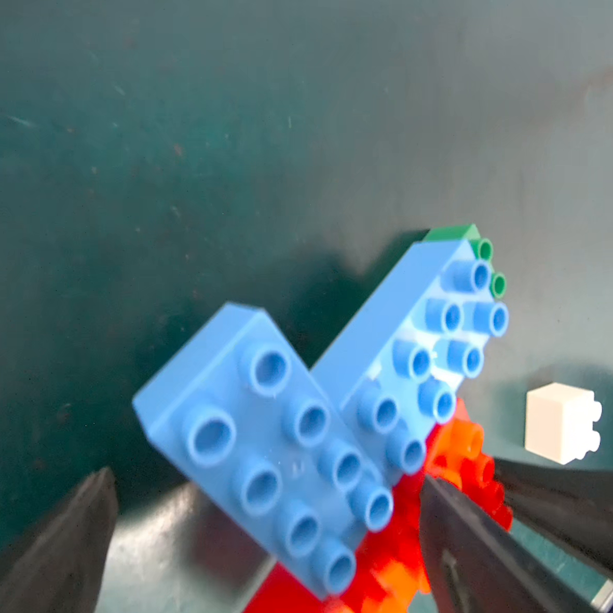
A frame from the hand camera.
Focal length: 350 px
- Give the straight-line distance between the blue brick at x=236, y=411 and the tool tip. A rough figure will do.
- 4 centimeters away.
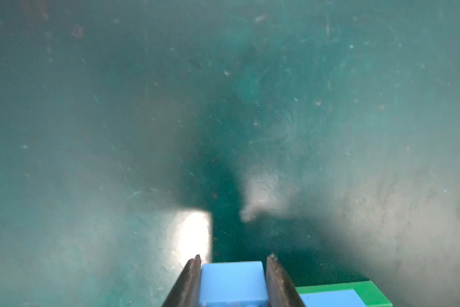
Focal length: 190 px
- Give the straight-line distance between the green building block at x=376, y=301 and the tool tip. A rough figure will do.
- 10 centimeters away.
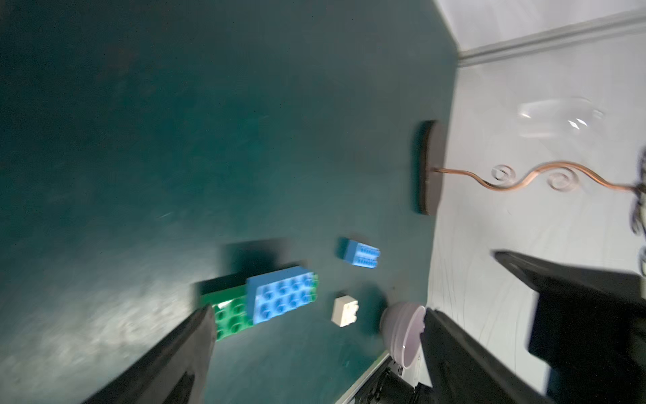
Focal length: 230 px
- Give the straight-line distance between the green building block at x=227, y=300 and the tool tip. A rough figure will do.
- 12 centimeters away.
